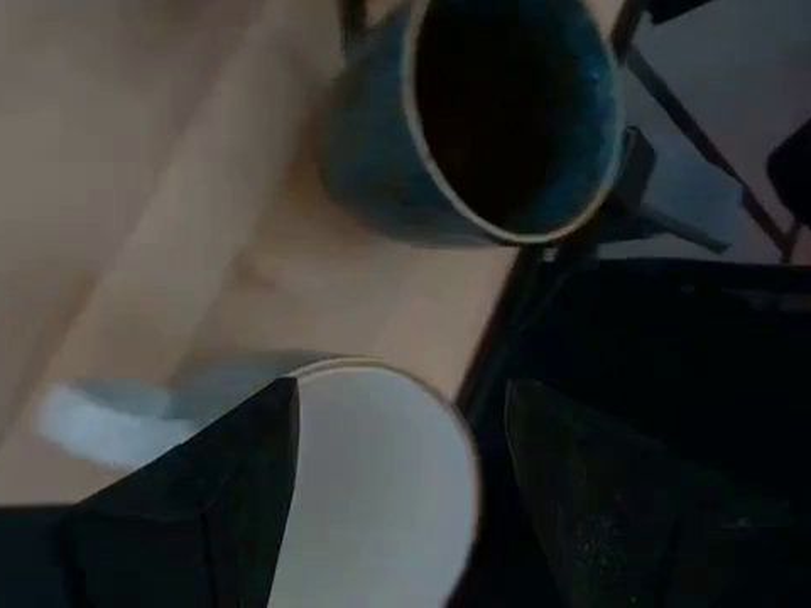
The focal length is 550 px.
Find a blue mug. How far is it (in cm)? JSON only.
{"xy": [470, 151], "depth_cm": 25.5}
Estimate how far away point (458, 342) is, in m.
0.327
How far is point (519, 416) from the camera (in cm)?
9.7
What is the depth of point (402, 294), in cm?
30.7
